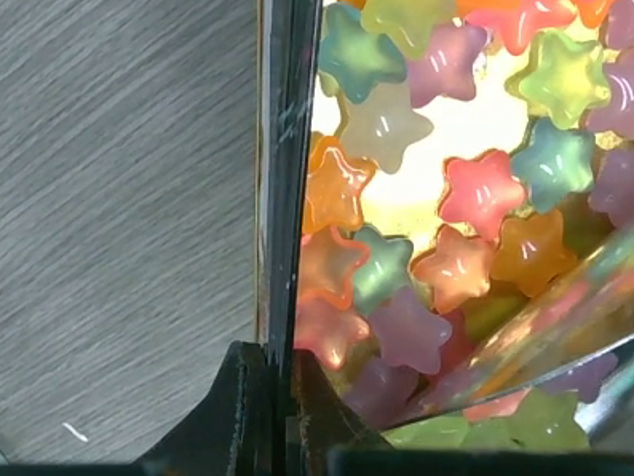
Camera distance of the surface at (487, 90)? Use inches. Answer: 5.9 inches or so.
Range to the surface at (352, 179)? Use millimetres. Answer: The surface at (352, 179) sits about 152 millimetres away.
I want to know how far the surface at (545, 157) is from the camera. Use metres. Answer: Maybe 0.154 metres.
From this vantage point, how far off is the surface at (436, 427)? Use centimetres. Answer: That's 16.2 centimetres.
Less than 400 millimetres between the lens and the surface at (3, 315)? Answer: yes
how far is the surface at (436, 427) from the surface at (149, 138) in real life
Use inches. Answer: Roughly 4.9 inches in a straight line.
